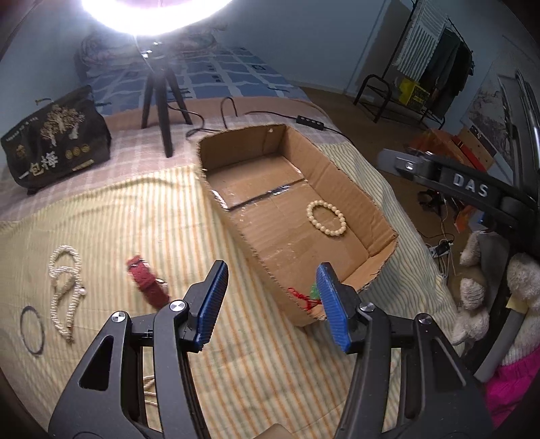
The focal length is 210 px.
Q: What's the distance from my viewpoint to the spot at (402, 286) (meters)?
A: 0.261 m
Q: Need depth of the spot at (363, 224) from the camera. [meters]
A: 0.281 m
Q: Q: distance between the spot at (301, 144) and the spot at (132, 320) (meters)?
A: 0.325 m
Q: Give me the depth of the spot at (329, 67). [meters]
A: 1.551 m
